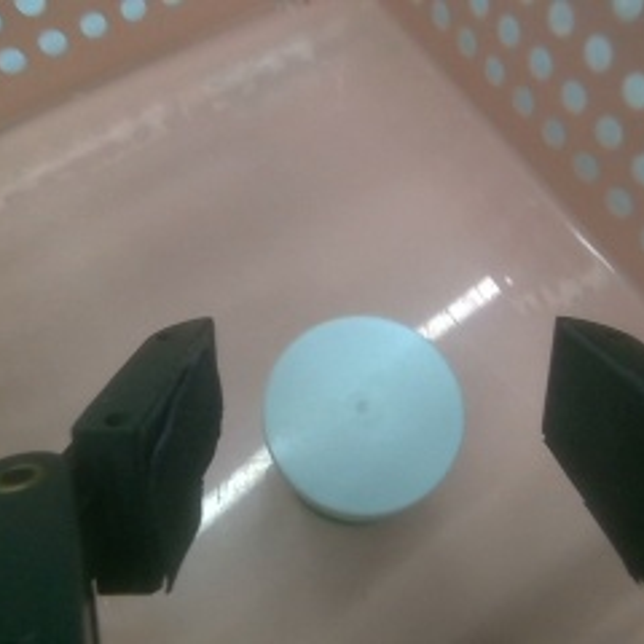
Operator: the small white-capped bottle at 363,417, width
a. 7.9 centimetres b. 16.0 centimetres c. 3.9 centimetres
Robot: c.
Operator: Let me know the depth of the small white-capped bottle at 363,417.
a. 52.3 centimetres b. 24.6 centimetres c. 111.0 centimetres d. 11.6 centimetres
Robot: d.
